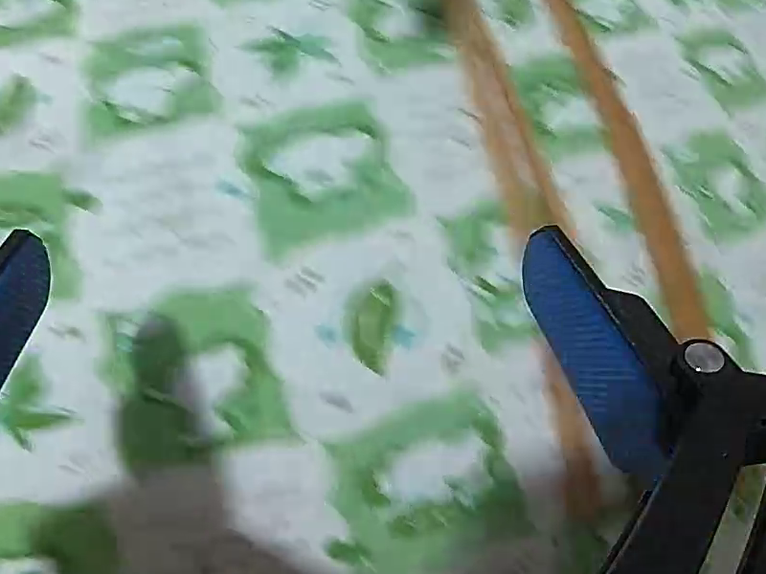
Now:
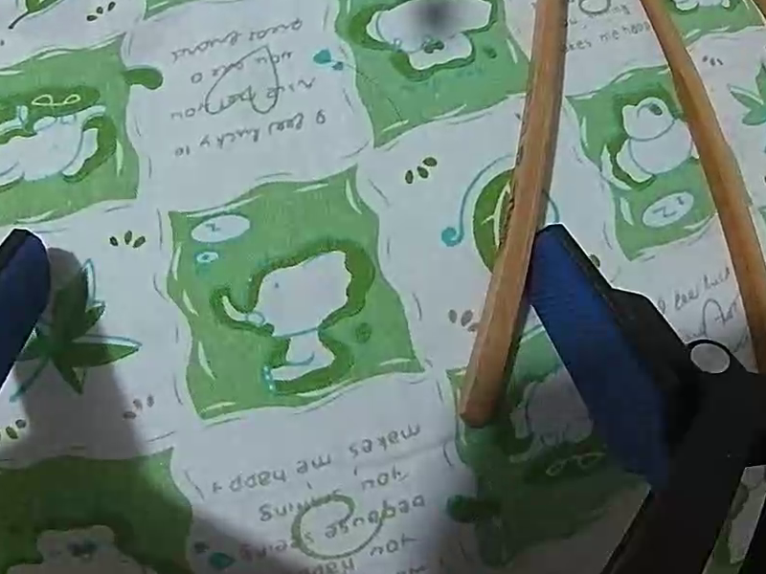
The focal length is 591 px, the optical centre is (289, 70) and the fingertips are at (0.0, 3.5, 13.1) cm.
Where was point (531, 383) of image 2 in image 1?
[393, 451]
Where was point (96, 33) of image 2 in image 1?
[42, 159]
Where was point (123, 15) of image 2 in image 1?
[65, 145]
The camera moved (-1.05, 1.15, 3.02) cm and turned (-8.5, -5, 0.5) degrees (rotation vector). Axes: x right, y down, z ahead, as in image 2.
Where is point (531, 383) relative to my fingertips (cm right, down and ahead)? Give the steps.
Same point in image 1: (393, 451)
Lens distortion: too large to triangulate
Depth ~ 9.7 cm
Right of the camera ~ 4.7 cm
Down from the camera ~ 6.1 cm
From the fingertips = (right, down, depth) - fingertips = (4.7, 6.1, 9.7) - (0.0, 3.5, 13.1) = (4.7, 2.6, -3.4) cm
Between the fingers? maybe
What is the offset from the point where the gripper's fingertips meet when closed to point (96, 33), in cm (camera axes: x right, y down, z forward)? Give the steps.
Same point in image 1: (42, 159)
Lens distortion: too large to triangulate
Depth ~ 14.4 cm
Right of the camera ~ -4.9 cm
Down from the camera ~ -0.9 cm
From the fingertips = (right, down, depth) - fingertips = (-4.9, -0.9, 14.4) - (0.0, 3.5, 13.1) = (-4.9, -4.4, 1.3) cm
Between the fingers? no
